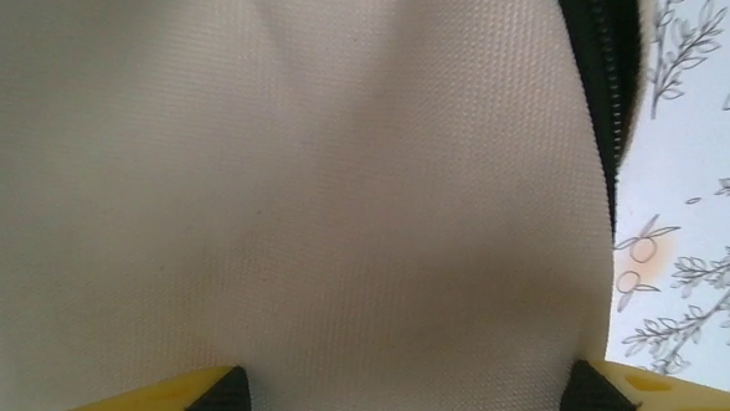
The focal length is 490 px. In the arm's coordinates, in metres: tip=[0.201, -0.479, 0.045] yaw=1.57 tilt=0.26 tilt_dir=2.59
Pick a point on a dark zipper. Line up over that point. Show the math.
Dark zipper: at (596, 58)
Spot straight below the gripper: (402, 352)
Offset right in the picture ≈ 0.037 m
Offset up in the picture ≈ 0.061 m
Picture right, in the arm's axes = (cos(yaw), sin(yaw)) = (cos(1.57), sin(1.57)) = (0.001, 1.000)
Picture up, in the arm's axes = (-sin(yaw), cos(yaw)) = (-1.000, 0.001)
Move = offset right * picture right + offset up * picture up = 0.037 * (0.001, 1.000) + 0.061 * (-1.000, 0.001) = (-0.061, 0.037) m
Target = tip + move = (0.201, -0.479) + (-0.061, 0.037) = (0.140, -0.442) m
Distance to move = sqrt((-0.061)^2 + 0.037^2) = 0.071 m
Lined up before the move (within 0.02 m)? 0.071 >= 0.02, so no
